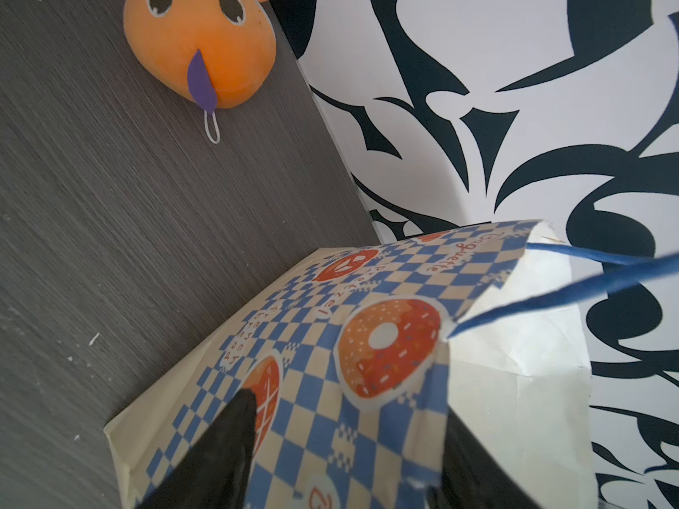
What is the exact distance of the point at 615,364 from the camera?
484 mm

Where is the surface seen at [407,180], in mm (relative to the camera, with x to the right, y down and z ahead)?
(113, -116, 473)

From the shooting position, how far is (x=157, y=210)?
0.27 meters

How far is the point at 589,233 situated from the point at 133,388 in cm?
54.6

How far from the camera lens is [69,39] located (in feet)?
0.74

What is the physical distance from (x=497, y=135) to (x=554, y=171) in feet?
0.27

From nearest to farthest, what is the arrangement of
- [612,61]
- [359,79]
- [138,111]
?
1. [138,111]
2. [612,61]
3. [359,79]

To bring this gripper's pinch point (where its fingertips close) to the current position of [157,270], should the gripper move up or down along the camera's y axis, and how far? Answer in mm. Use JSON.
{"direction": "up", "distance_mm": 34}

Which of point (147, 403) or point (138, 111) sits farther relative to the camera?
point (138, 111)

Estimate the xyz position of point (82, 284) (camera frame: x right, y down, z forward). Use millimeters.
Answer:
(-207, 23, 223)

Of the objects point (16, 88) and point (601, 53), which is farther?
point (601, 53)

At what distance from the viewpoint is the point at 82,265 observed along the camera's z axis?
0.22 meters

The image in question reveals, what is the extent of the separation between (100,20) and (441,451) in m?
0.38

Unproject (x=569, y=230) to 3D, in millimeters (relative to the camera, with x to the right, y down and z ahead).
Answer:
(313, -32, 397)

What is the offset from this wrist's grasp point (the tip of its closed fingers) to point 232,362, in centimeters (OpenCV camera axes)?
(-6.7, 1.7, 8.7)

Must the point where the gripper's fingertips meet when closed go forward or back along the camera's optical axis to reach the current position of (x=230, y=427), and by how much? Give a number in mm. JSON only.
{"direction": "back", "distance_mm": 21}

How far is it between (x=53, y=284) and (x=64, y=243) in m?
0.03

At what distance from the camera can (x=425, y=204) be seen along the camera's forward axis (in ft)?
1.58

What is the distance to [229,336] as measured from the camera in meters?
0.23

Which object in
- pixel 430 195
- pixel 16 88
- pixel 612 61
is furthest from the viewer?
pixel 430 195

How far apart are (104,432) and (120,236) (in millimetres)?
149

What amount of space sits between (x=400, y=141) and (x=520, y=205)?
0.19m

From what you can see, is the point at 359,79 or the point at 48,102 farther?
the point at 359,79

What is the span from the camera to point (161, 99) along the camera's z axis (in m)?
0.27

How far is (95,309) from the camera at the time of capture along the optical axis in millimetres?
228

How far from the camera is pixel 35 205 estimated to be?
0.21m

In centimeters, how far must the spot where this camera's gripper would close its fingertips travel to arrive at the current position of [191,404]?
14.4
